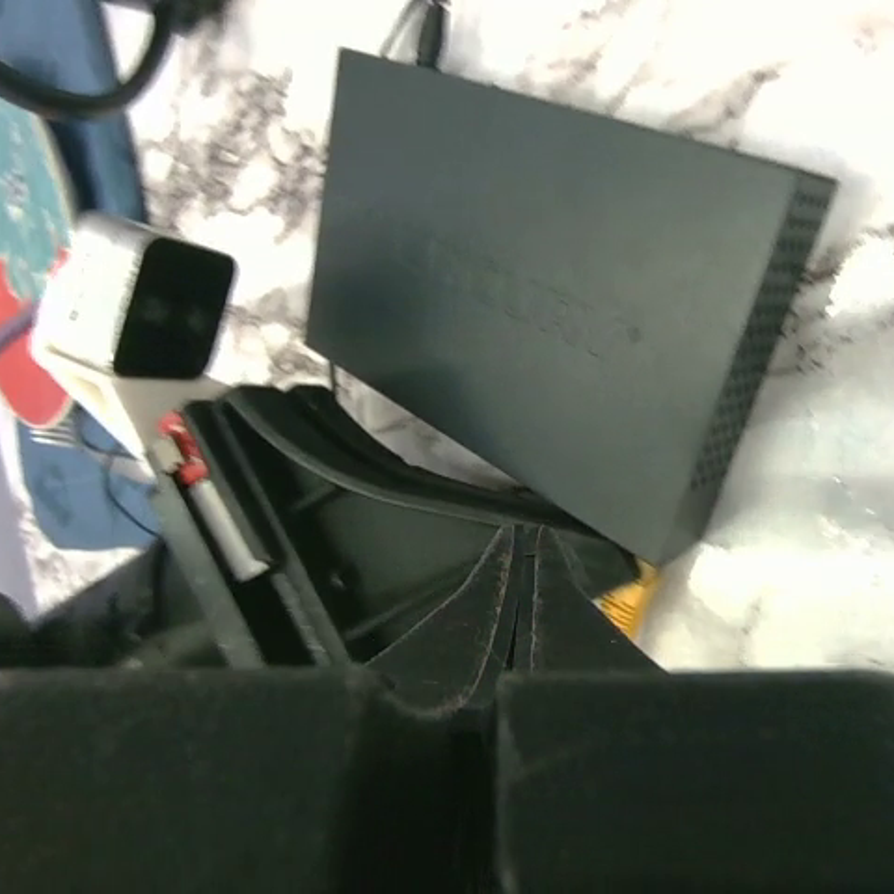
(1) Quick check: width of the black adapter at (563, 284)? No need to be exact.
Solution: 10 centimetres
